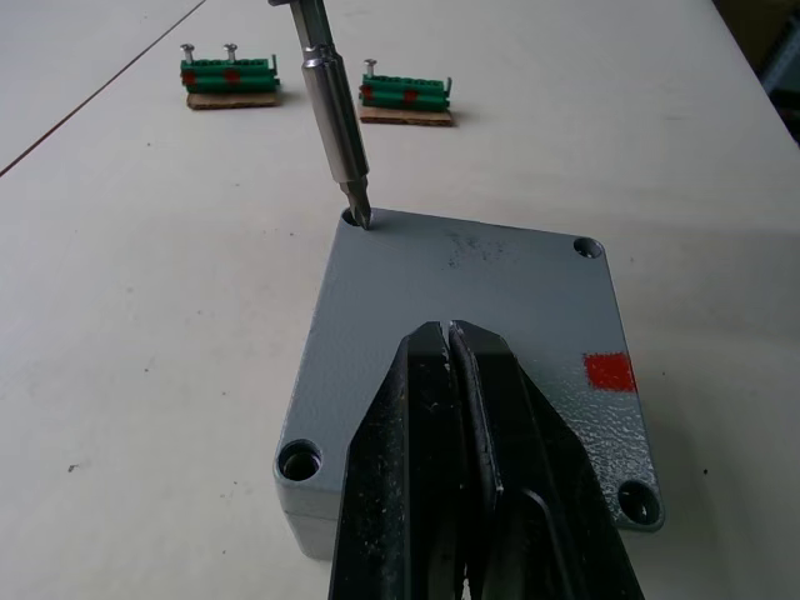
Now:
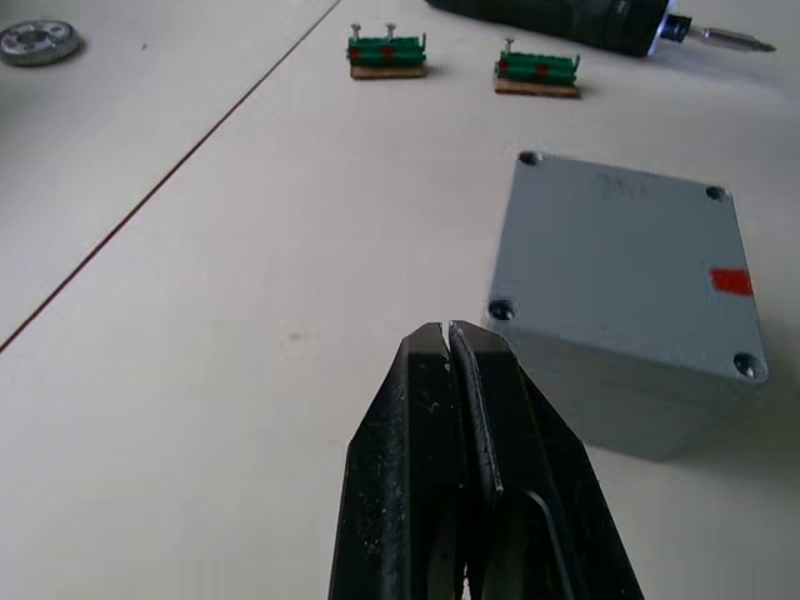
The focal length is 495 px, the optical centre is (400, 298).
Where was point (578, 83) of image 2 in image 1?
[452, 108]
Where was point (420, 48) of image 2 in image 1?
[271, 71]
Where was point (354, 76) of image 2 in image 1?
[192, 106]
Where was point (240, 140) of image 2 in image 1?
[35, 188]
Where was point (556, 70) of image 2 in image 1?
[427, 95]
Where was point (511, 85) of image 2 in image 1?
[379, 113]
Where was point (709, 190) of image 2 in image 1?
[577, 243]
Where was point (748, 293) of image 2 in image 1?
[629, 388]
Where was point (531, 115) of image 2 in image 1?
[400, 147]
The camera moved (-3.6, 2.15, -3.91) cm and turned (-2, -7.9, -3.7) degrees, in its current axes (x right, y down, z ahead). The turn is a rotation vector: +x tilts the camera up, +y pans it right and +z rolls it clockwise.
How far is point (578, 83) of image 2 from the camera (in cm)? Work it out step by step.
In image 1: (452, 108)
Lens distortion: small
Corrected for the turn = (452, 108) rotated by (2, 7.9, 3.7) degrees = (537, 89)
Parallax in x = 537 − 578 = -41 px
Pixels from centre = 537 − 400 = 137 px
Depth = (focal length × move right − pixels from centre × move ahead) ÷ parallax = (495 × (-3.6) − 137 × (-3.91)) ÷ (-41) = (-1782 − (-535.67)) ÷ (-41) = -1246.33 ÷ (-41) = 30.4 cm
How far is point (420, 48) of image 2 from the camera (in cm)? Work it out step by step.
In image 1: (271, 71)
Lens distortion: small
Corrected for the turn = (271, 71) rotated by (2, 7.9, 3.7) degrees = (355, 50)
Parallax in x = 355 − 420 = -65 px
Pixels from centre = 355 − 400 = -45 px
Depth = (focal length × move right − pixels from centre × move ahead) ÷ parallax = (495 × (-3.6) − (-45) × (-3.91)) ÷ (-65) = (-1782 − 175.95) ÷ (-65) = -1957.95 ÷ (-65) = 30.1 cm
